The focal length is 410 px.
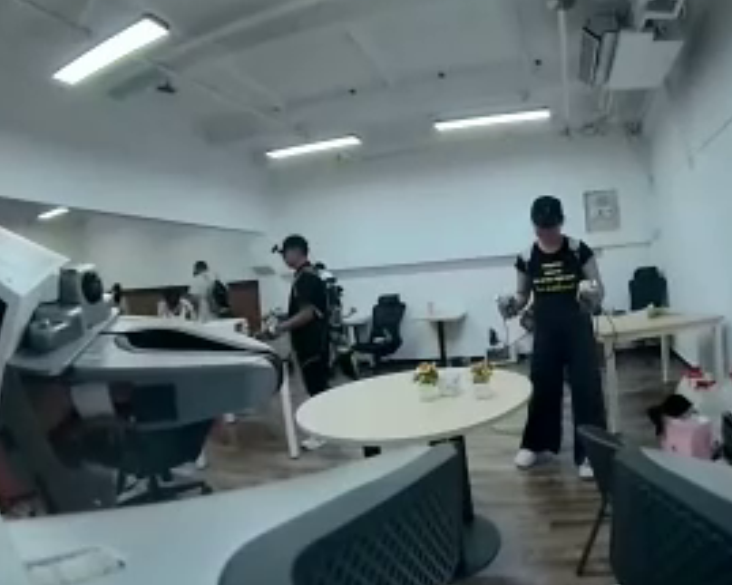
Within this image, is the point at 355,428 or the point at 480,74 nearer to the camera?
the point at 355,428

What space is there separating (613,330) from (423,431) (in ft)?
6.090

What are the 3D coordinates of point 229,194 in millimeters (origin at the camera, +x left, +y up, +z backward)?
(1835, 1244, -5712)

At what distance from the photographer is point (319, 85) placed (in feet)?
14.045

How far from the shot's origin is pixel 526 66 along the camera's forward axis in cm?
349.4

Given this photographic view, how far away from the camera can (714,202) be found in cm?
215.1

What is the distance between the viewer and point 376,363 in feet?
18.419

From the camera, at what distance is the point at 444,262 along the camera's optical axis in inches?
209.27

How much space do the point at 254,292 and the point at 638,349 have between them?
5480 millimetres

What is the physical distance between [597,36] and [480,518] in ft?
10.094

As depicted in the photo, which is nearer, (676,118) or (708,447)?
(708,447)

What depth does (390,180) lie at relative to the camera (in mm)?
5505

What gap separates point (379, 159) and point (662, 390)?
4.454m

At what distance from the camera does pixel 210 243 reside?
5974 mm

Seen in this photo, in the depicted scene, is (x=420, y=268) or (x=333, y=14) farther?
(x=420, y=268)

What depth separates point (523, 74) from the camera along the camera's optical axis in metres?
3.656

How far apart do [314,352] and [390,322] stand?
2413 millimetres

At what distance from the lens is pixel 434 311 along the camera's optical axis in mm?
5471

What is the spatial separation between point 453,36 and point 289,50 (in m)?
1.496

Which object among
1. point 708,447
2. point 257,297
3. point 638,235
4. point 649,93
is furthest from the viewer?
point 257,297

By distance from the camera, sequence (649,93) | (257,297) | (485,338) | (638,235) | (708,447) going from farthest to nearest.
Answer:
(257,297) > (485,338) > (638,235) > (649,93) > (708,447)

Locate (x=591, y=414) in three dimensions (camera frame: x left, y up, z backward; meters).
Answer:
(-1.217, -0.737, -2.065)

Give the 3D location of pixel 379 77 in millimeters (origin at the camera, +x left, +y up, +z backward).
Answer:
(-22, 2172, -4036)
